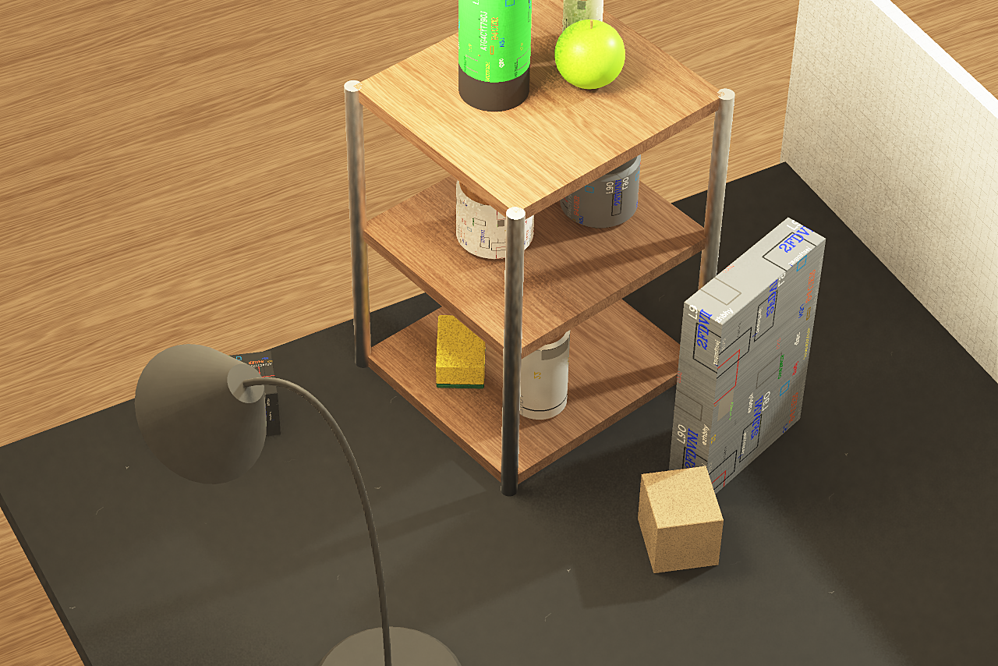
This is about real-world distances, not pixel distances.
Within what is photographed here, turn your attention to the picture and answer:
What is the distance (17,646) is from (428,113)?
136.7cm

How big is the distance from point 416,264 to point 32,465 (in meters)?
0.50

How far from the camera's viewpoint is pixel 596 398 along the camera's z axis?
2.85 m

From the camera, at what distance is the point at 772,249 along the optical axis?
2641mm

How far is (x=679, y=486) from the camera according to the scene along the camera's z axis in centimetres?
267.7

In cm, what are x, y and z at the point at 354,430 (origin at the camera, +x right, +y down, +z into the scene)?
(-16.7, 11.3, 283.3)

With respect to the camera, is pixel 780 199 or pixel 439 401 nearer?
pixel 439 401

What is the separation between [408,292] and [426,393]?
128.3 centimetres

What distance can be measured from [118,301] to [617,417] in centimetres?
148.8

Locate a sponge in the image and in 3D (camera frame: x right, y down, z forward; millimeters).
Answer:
(458, 356), at (-47, 27, 2846)

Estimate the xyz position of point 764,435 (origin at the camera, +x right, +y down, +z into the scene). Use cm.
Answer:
(30.3, 11.7, 279.6)

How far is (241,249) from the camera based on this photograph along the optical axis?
13.781 ft

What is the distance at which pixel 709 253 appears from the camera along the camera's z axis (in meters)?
2.77

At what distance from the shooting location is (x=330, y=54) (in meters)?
4.58

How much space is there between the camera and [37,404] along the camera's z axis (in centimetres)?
393.3

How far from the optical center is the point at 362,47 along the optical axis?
4.60 meters

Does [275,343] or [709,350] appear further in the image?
[275,343]

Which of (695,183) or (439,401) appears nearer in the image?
(439,401)
